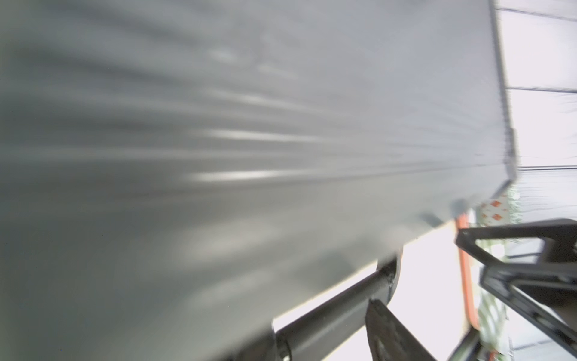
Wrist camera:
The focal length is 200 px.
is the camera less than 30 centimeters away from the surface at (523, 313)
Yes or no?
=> yes
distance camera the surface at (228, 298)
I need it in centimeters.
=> Looks like 7.5 centimeters.
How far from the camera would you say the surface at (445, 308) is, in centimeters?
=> The camera is 30.0 centimeters from the surface at (445, 308).
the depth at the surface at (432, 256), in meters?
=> I'd say 0.288 meters.
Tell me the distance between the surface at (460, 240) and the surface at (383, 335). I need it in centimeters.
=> It comes to 15.2 centimeters.
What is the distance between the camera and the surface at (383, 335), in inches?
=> 2.8 inches.
